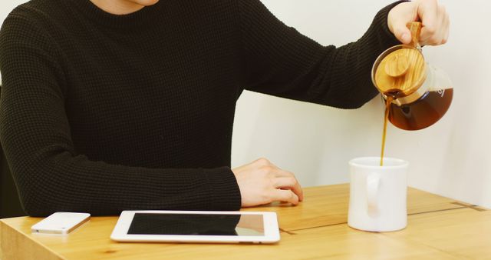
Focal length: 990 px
1. The white ceramic mug near (377,194) is how far from the camera? Reply in plain English.
Estimated at 1.44m.
2. Distance of the tablet screen near (197,224) from the lens? Reply in plain English.
Looks like 1.45m.
3. Find the depth of the white tablet near (196,226). Reply in plain English.
Roughly 1.44m from the viewpoint.
